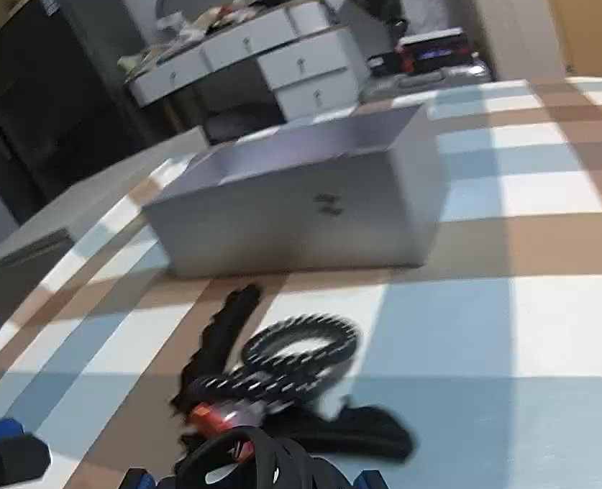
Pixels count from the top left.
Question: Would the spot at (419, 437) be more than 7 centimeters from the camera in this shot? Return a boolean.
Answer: true

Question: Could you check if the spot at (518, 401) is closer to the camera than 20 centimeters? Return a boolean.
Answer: true

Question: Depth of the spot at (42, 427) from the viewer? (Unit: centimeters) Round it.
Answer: 22 centimeters

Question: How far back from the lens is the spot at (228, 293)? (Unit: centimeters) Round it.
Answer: 27 centimeters

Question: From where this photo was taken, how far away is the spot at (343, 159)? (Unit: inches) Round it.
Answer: 8 inches

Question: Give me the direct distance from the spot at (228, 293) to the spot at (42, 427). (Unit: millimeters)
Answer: 143 millimeters

